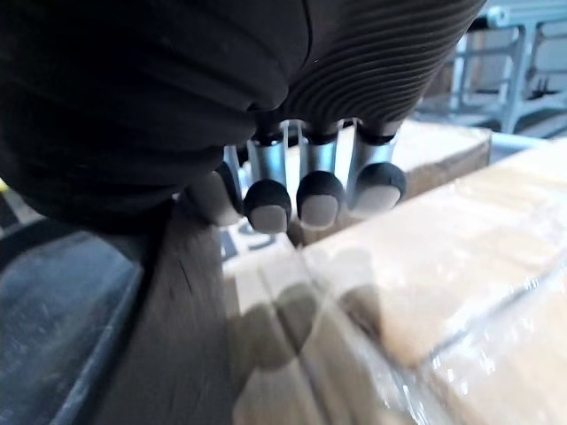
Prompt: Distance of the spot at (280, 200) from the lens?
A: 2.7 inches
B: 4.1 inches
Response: B: 4.1 inches

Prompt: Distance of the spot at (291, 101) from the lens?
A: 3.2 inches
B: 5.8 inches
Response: A: 3.2 inches

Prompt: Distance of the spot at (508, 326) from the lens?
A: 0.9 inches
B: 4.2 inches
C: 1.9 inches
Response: B: 4.2 inches

